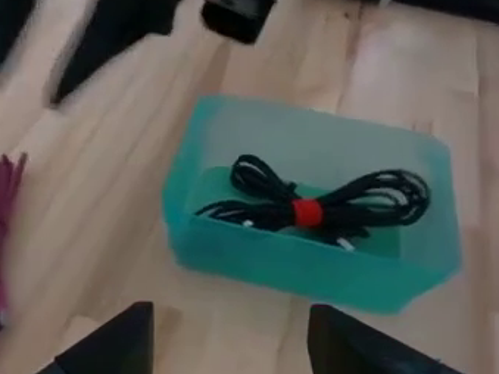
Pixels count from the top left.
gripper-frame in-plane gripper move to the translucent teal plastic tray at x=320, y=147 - 9 cm right / 0 cm up
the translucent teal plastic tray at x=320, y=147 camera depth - 38 cm
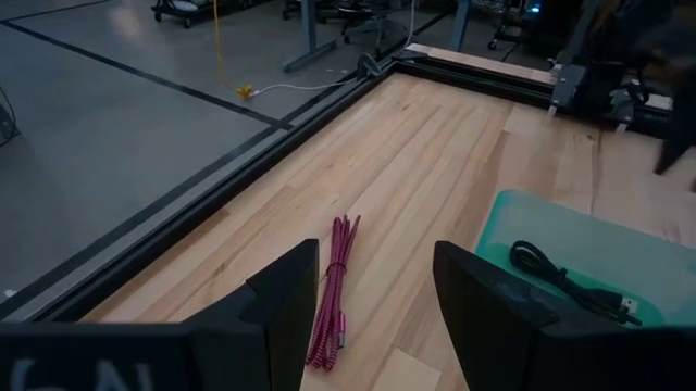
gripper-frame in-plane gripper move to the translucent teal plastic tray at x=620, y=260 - 25 cm right / 12 cm down
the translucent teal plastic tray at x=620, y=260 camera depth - 34 cm
